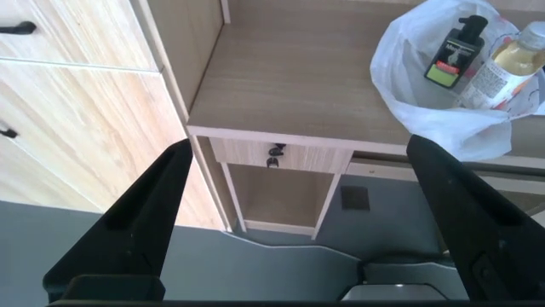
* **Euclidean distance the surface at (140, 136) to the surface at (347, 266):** 83 centimetres
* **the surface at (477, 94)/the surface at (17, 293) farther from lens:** The surface at (17, 293)
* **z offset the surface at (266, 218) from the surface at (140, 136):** 45 centimetres
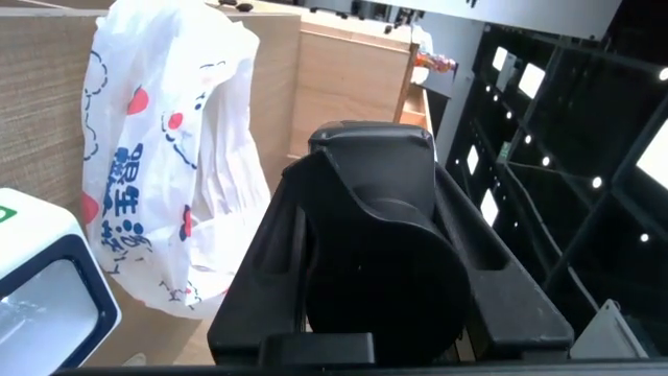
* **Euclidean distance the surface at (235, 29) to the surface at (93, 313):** 26 centimetres
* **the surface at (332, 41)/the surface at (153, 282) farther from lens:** The surface at (332, 41)
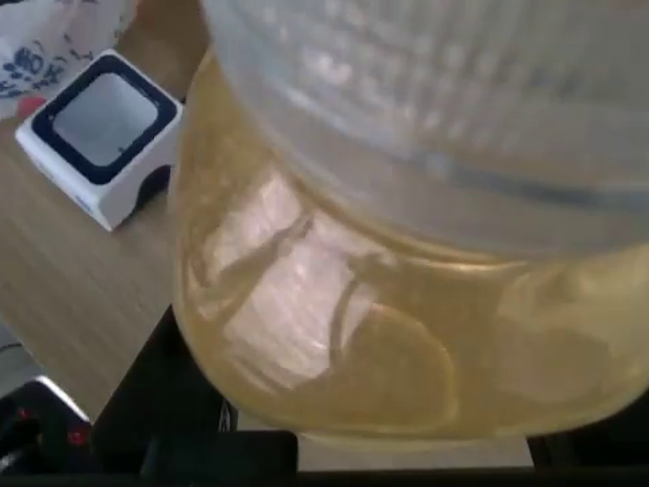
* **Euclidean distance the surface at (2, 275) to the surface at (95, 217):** 9 centimetres
